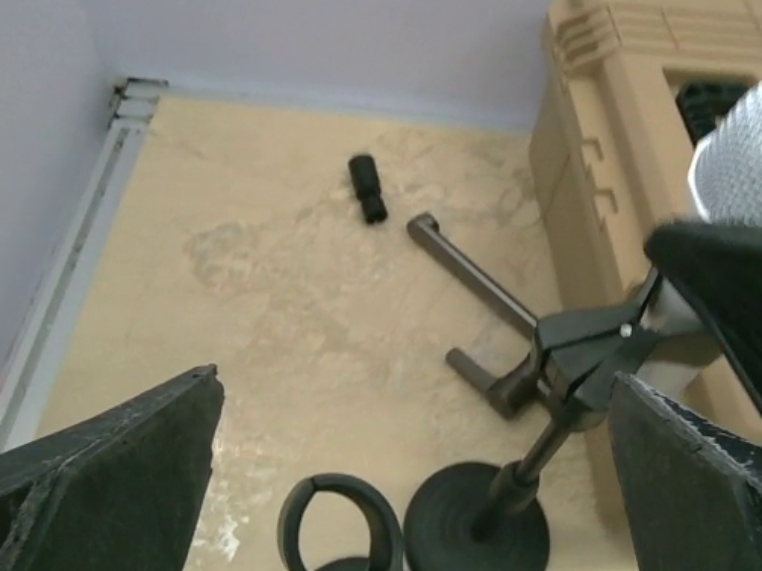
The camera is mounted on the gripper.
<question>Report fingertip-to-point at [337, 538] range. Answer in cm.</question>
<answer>37.2</answer>
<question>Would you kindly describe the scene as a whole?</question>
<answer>Two dark gripper fingers reach in from the bottom corners over a worn, tan surface beside pale walls. A dark metal stand with a round base and jointed arms is on the right, next to a tan plastic case. A small black cylindrical piece and a dark ring-shaped object are also on the surface.</answer>
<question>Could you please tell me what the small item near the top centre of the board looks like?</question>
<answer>A small black cylindrical piece</answer>
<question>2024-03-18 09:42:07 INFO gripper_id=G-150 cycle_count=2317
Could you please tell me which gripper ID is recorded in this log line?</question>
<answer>G-150</answer>
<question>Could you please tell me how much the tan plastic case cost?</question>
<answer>Sorry, the photo can't show that.</answer>
